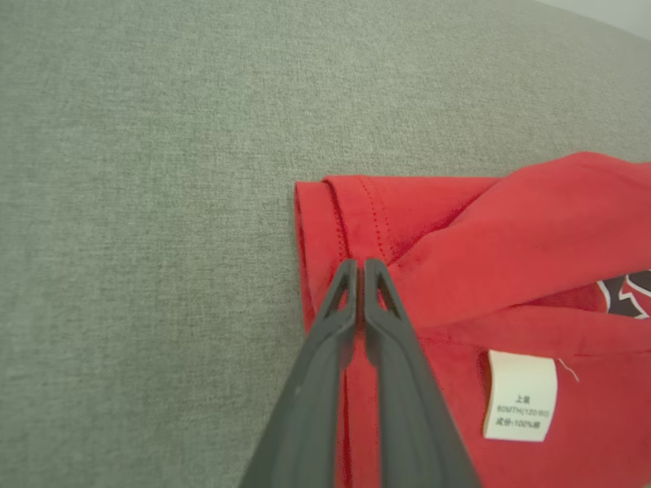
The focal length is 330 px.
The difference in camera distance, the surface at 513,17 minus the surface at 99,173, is 12.3 cm.
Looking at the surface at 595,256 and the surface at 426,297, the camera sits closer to the surface at 426,297.
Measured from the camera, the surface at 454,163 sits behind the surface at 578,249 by 3.0 cm.
